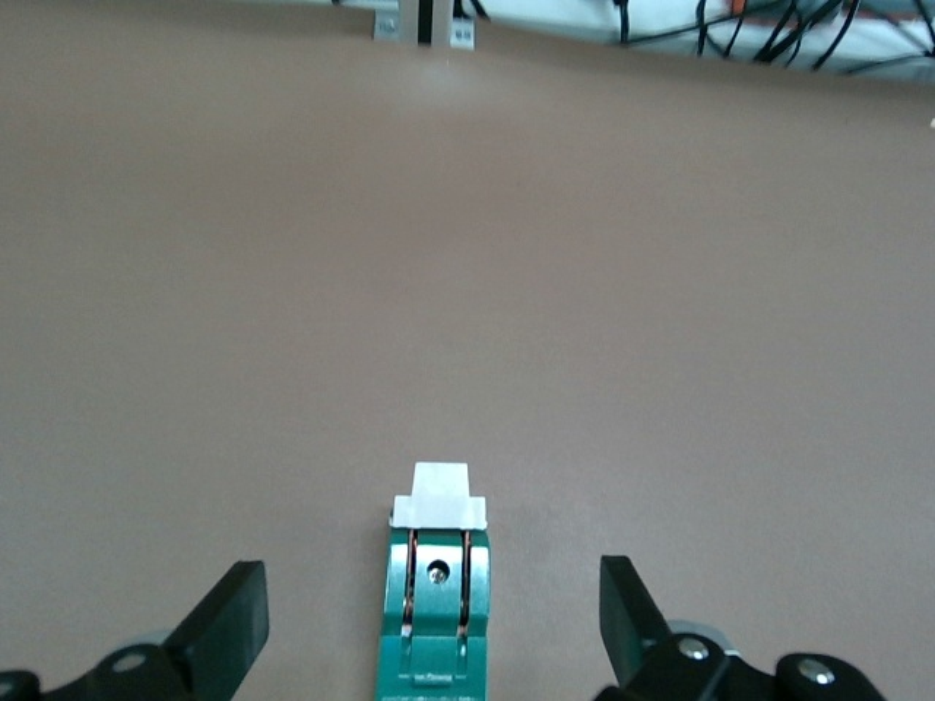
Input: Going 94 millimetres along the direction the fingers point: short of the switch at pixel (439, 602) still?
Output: No.
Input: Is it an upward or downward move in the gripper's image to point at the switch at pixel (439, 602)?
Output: down
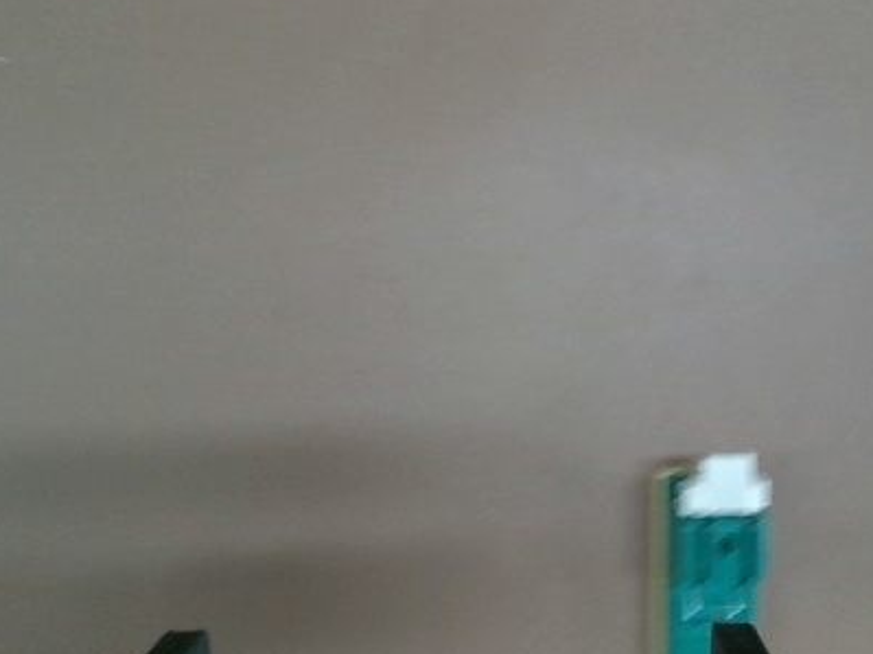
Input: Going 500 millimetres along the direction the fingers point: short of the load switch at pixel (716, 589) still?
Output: No.
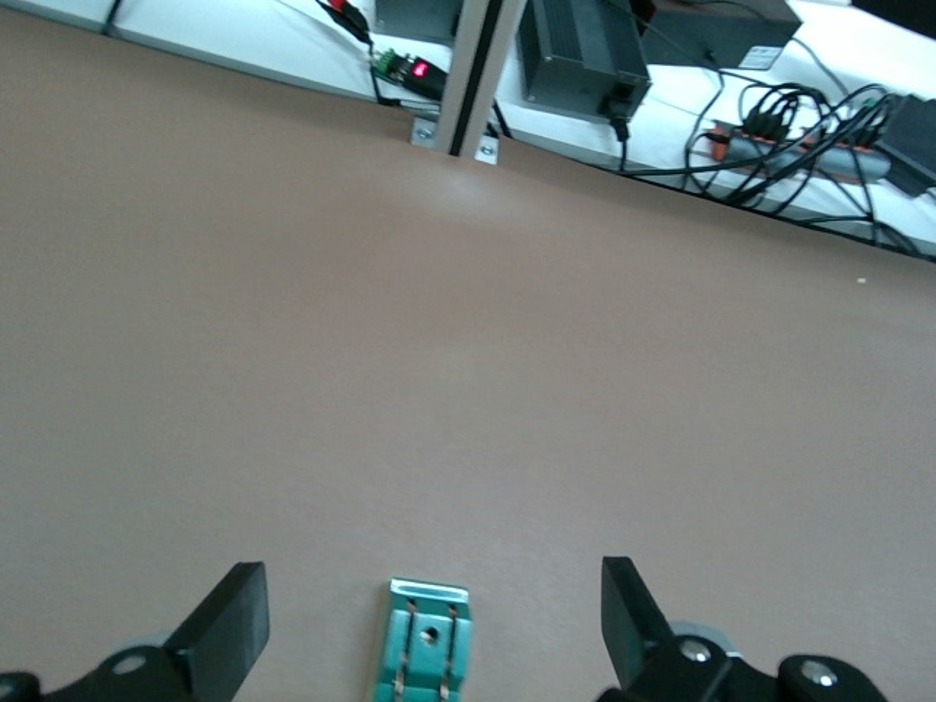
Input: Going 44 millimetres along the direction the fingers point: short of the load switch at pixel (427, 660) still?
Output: Yes.
